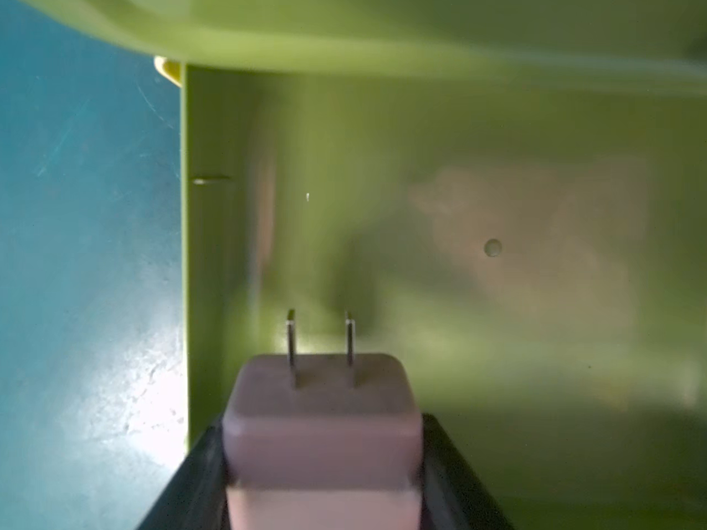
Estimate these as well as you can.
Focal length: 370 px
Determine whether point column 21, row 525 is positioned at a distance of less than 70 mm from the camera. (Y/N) N.
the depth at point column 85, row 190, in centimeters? ~13 cm.
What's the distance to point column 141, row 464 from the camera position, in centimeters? ~15 cm.
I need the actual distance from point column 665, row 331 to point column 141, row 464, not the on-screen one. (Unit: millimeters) ~204 mm.
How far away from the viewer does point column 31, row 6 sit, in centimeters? ~12 cm.
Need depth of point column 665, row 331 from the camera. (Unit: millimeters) ~151 mm.
